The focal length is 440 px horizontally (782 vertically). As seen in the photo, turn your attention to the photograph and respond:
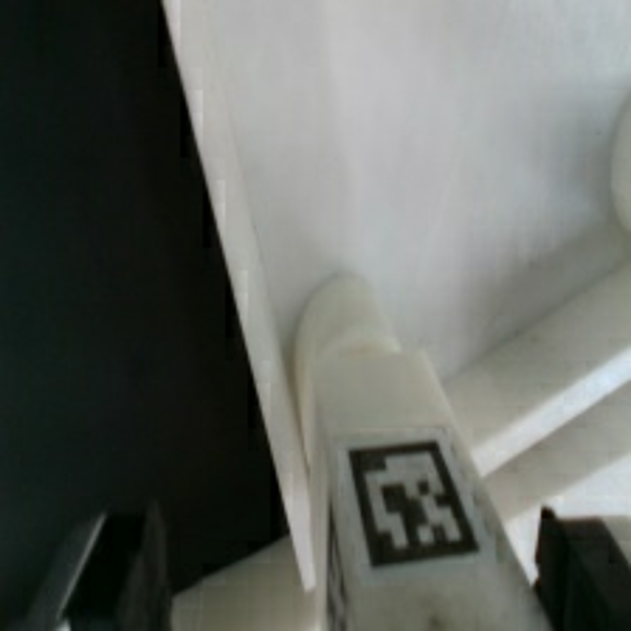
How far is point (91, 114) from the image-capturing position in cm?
12.7

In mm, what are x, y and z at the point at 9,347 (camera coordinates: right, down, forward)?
(-95, 6, 136)

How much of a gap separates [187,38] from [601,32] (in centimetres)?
13.0

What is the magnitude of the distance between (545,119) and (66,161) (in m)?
0.149

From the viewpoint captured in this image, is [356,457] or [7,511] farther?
[7,511]

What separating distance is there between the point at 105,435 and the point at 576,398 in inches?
6.03

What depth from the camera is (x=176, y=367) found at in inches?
5.75

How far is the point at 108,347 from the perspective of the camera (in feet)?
0.463

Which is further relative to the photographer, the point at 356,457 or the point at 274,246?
the point at 274,246

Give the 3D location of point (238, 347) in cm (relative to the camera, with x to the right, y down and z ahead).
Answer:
(-2.7, 0.7, 14.8)

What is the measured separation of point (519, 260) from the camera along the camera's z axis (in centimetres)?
15.8

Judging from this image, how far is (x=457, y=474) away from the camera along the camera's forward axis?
93 mm

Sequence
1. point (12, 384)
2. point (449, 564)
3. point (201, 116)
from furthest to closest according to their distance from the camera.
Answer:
point (12, 384), point (201, 116), point (449, 564)

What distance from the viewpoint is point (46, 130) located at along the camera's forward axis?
126 mm

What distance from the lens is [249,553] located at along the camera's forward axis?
16.4 cm

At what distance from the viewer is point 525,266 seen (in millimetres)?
159

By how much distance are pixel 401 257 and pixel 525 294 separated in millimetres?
48

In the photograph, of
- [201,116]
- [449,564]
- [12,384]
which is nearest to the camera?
[449,564]

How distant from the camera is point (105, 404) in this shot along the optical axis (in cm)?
14.5

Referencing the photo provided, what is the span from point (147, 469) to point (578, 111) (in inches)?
6.31

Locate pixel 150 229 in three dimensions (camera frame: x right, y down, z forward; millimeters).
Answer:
(-52, -14, 136)

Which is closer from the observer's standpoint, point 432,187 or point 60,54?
point 60,54

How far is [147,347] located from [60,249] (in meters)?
0.030
